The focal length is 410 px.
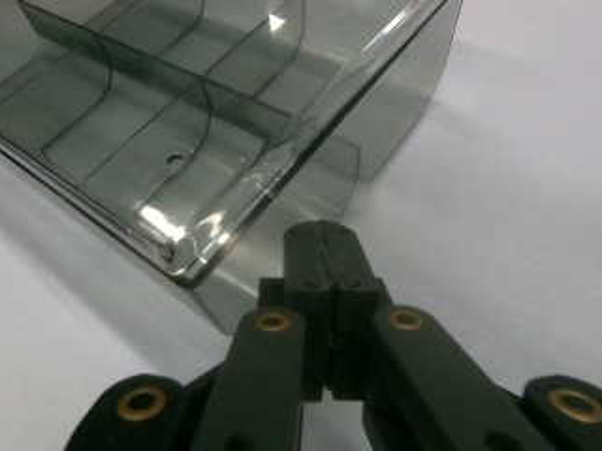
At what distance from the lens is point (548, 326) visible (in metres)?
0.16

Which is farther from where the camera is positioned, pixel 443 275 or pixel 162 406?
pixel 443 275

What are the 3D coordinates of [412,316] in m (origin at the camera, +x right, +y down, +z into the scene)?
(0.019, 0.016, 0.071)

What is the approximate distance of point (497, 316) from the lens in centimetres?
16.4

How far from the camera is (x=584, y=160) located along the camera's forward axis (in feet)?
0.65

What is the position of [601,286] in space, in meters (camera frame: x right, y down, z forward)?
(0.118, 0.024, 0.167)

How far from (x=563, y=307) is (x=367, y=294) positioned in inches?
5.04

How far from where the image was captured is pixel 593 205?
185 millimetres

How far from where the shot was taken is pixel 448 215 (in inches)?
7.42

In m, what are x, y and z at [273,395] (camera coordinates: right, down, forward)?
(-0.004, 0.022, 0.052)

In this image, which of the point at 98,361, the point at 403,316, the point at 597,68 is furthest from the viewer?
the point at 597,68

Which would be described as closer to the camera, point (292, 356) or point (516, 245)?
point (292, 356)

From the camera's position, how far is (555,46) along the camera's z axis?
0.780 feet

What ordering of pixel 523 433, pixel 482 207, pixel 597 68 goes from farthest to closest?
1. pixel 597 68
2. pixel 482 207
3. pixel 523 433

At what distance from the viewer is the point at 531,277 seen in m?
0.17

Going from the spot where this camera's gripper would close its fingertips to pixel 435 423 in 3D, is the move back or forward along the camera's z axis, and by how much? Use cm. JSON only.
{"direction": "back", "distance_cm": 6.4}

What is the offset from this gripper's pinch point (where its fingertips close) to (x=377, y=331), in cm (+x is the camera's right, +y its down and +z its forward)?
(1.1, 1.1, -4.5)

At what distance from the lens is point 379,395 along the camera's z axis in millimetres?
68

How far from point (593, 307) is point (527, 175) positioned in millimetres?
64

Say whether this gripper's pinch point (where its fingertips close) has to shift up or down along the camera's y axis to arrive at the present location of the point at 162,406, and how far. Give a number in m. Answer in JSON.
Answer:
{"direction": "down", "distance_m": 0.017}

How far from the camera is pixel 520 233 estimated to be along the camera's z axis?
0.18 metres

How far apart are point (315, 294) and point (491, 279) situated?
124mm

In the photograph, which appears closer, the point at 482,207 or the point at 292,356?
the point at 292,356

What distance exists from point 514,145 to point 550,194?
3.0 centimetres

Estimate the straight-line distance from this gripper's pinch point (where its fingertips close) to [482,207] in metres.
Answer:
0.11
